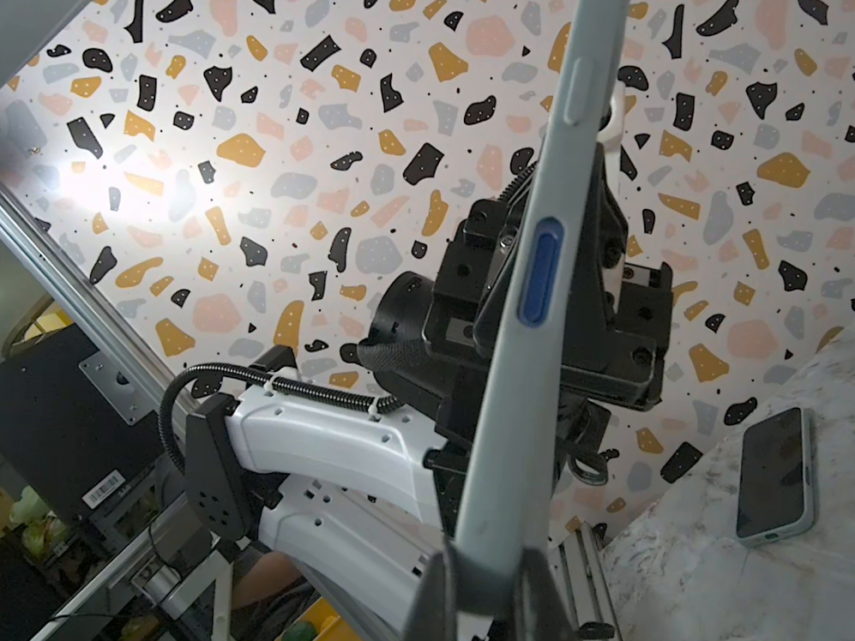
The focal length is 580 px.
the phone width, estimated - 0.070 m
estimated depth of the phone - 0.564 m
